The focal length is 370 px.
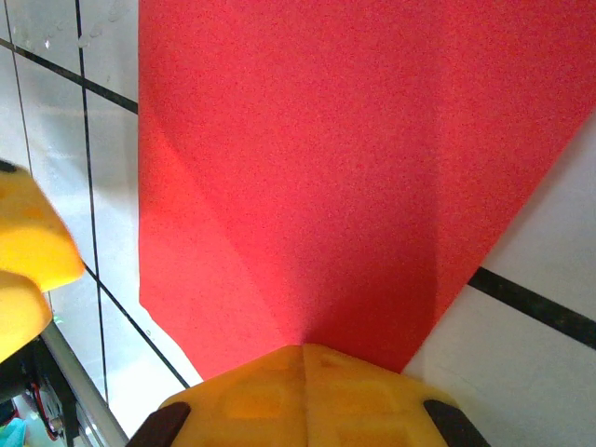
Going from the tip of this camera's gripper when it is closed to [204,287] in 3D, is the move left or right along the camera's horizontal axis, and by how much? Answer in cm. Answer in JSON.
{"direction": "left", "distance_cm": 3.2}

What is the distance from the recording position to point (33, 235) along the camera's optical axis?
0.096 meters

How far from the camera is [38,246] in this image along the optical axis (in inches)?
3.82

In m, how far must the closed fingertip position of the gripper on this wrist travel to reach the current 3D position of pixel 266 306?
0.018

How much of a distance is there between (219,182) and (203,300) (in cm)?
4.2

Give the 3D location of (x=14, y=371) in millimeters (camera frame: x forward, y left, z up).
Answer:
(330, 257, -130)

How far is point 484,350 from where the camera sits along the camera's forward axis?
2.45 inches

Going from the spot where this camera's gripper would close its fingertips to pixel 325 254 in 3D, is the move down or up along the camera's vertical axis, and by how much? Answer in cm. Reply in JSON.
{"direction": "up", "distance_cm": 2.8}

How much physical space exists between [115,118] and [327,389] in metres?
0.125

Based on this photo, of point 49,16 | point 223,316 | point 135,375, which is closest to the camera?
point 223,316

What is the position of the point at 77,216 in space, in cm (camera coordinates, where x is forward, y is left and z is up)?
(19.5, 11.7, 0.6)

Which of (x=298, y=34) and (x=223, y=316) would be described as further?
(x=223, y=316)

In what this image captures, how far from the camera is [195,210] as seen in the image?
11.0cm

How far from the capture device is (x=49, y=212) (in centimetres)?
10.3

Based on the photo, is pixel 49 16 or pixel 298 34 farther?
pixel 49 16

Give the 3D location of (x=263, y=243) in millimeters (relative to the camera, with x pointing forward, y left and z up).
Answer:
(93, 9, -4)

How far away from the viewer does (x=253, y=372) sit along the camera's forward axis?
0.245 feet

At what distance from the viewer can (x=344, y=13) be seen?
2.50 inches

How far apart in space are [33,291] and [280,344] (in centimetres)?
6.1

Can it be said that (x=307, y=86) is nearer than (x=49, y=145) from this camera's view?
Yes

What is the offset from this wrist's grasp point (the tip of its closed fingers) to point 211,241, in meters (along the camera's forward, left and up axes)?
(0.015, 0.027, 0.030)

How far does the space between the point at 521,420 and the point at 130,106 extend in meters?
0.139

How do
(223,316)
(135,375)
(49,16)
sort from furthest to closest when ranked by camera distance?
(135,375) > (49,16) > (223,316)

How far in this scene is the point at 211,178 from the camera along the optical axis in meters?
0.100

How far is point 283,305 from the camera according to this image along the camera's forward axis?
94 mm

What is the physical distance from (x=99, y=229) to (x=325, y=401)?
15.4 centimetres

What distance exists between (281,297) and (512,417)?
0.053m
